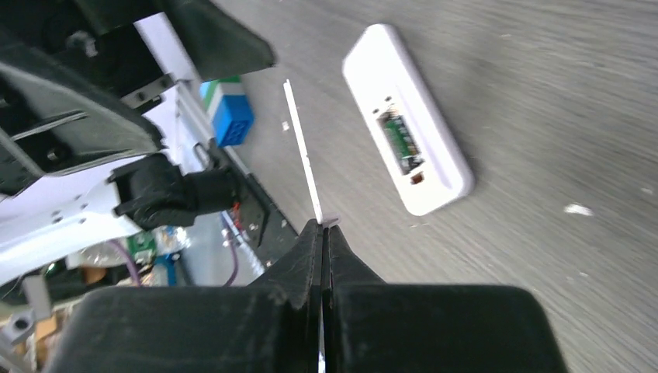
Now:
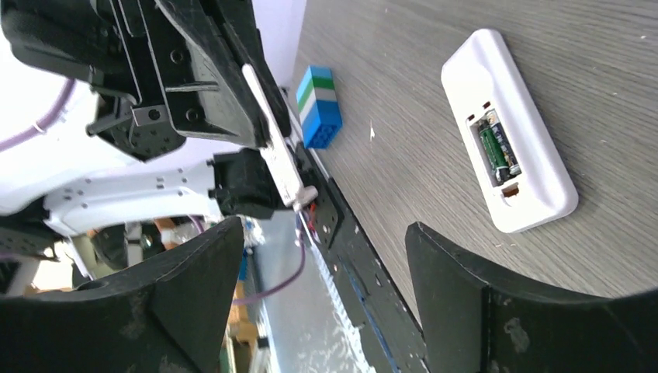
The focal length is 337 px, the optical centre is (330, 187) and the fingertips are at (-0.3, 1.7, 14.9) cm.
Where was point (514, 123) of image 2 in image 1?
[414, 115]
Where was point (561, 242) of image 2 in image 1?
[463, 218]
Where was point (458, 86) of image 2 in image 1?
[361, 80]
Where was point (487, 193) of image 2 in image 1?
[397, 179]
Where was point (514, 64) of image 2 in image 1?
[409, 58]
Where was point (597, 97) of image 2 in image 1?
[478, 88]
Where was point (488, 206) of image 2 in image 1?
[400, 192]
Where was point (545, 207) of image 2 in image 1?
[447, 190]
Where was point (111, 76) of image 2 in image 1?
out of view
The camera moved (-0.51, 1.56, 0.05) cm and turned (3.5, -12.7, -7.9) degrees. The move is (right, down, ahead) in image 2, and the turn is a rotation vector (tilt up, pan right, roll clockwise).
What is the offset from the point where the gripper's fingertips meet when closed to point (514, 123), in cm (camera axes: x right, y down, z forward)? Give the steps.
In image 1: (414, 115)
Lens distortion: small
Without the rotation = (414, 115) rotated by (-3.5, 12.7, 7.9) degrees = (507, 149)
Shift in y = 149 - 123 = 26 px
Pixels from centre = 149 - 187 = -38 px
Depth = (focal length × move down - pixels from centre × move ahead) / shift = (337 × 1.56 - (-38) × 0.05) / 26 = (525.72 - (-1.9)) / 26 = 527.62 / 26 = 20.3 cm
Right of the camera = (x - centre x) × depth / focal length = (514 - 330) × 20.3 / 337 = 11.1 cm
Down from the camera = (y - centre y) × depth / focal length = (123 - 187) × 20.3 / 337 = -3.9 cm
From the fingertips = (right, down, depth) - fingertips = (11.1, -3.9, 20.3) - (-0.3, 1.7, 14.9) = (11.4, -5.6, 5.4) cm
Between the fingers? no
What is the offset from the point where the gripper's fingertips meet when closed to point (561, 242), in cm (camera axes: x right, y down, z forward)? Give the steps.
In image 1: (463, 218)
Lens distortion: small
Without the rotation = (463, 218) rotated by (-3.5, 12.7, 7.9) degrees = (553, 270)
Shift in y = 270 - 242 = 28 px
Pixels from centre = 270 - 187 = 83 px
Depth = (focal length × move down - pixels from centre × move ahead) / shift = (337 × 1.56 - 83 × 0.05) / 28 = (525.72 - 4.15) / 28 = 521.57 / 28 = 18.6 cm
Right of the camera ≈ 12.9 cm
Down from the camera ≈ 3.1 cm
From the fingertips = (right, down, depth) - fingertips = (12.9, 3.1, 18.6) - (-0.3, 1.7, 14.9) = (13.2, 1.4, 3.7) cm
Between the fingers? no
